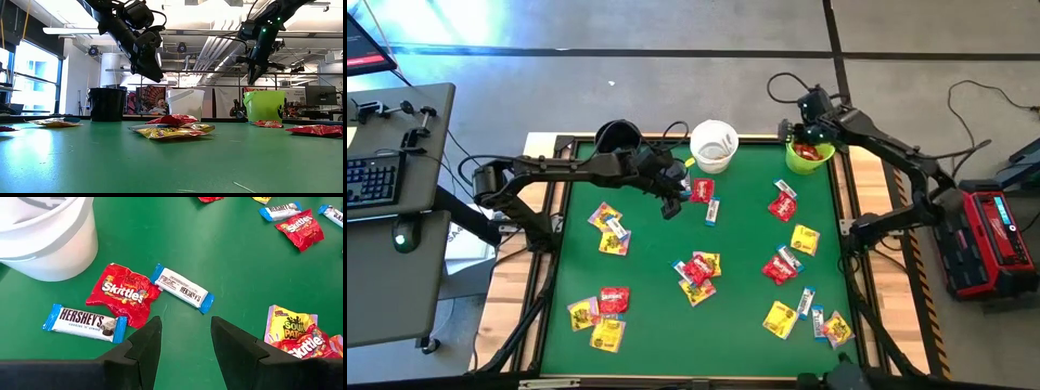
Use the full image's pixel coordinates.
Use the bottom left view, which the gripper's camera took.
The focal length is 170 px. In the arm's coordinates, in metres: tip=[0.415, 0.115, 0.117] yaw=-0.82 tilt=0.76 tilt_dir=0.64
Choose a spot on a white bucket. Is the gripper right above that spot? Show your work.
White bucket: pixel (48, 237)
Going straight down, the gripper lands at: (170, 347)
Offset right in the picture ≈ -0.114 m
Offset up in the picture ≈ 0.078 m
Picture right, in the arm's axes = (cos(yaw), sin(yaw)) = (cos(-0.82), sin(-0.82)) = (0.682, -0.731)
Picture up, in the arm's axes = (-sin(yaw), cos(yaw)) = (0.731, 0.682)
Move = offset right · picture right + offset up · picture up = -0.114 · (0.682, -0.731) + 0.078 · (0.731, 0.682) = (-0.021, 0.137) m
Target = tip + move = (0.415, 0.115) + (-0.021, 0.137) = (0.394, 0.252) m
Length of the move = √((-0.021)² + 0.137²) = 0.139 m
Lined up (within 0.02 m)? 0.139 ≥ 0.02, so no
